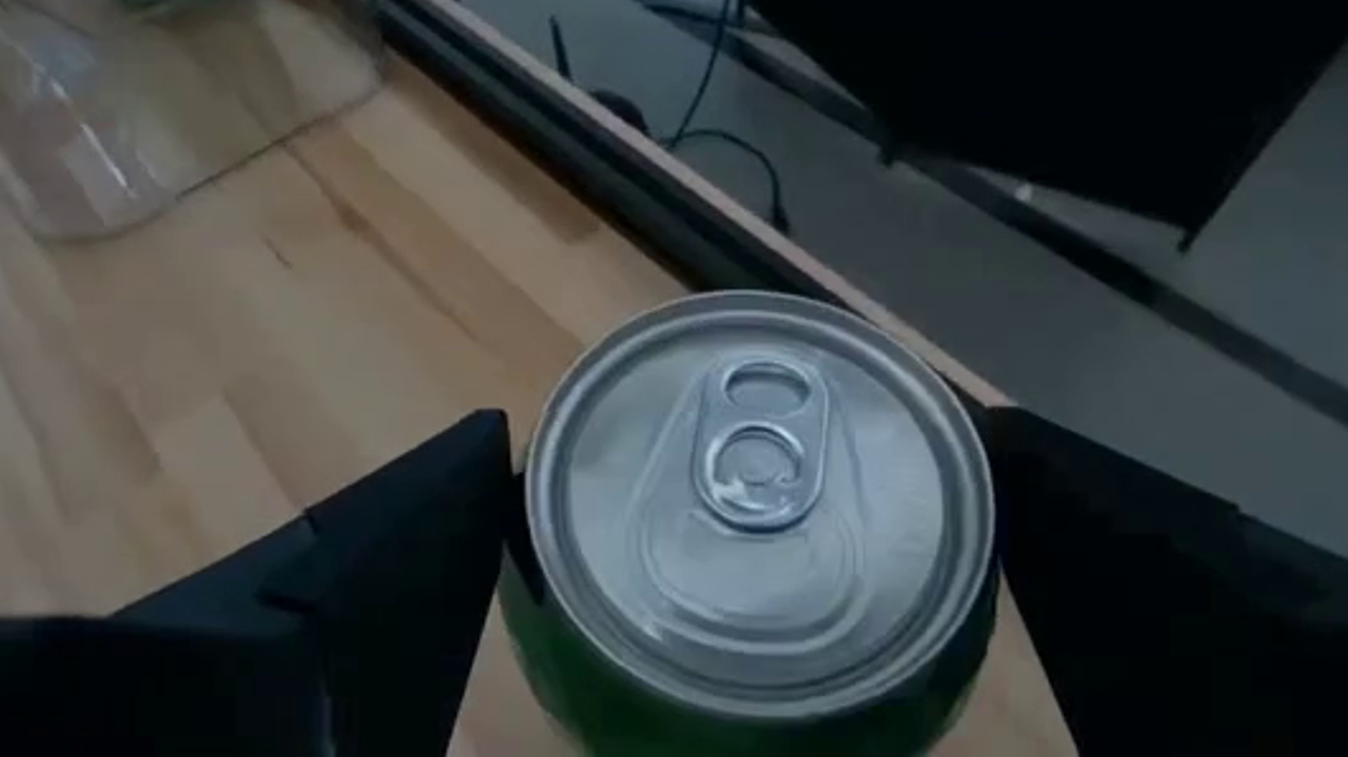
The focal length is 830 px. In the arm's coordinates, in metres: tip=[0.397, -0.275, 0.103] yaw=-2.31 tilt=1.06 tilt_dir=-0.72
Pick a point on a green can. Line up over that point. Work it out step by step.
Green can: at (757, 516)
Spot straight below the gripper: (732, 440)
Offset right in the picture ≈ 0.001 m
Offset up in the picture ≈ -0.017 m
Picture right, in the arm's axes = (cos(yaw), sin(yaw)) = (cos(-2.31), sin(-2.31)) = (-0.674, -0.739)
Picture up, in the arm's axes = (-sin(yaw), cos(yaw)) = (0.739, -0.674)
Move = offset right × picture right + offset up × picture up = 0.001 × (-0.674, -0.739) + (-0.017) × (0.739, -0.674) = (-0.013, 0.011) m
New position = tip + move = (0.397, -0.275) + (-0.013, 0.011) = (0.384, -0.264) m
Length of the move = √((-0.013)² + 0.011²) = 0.017 m
Lined up to begin with (within 0.02 m)? 0.017 < 0.02, so yes
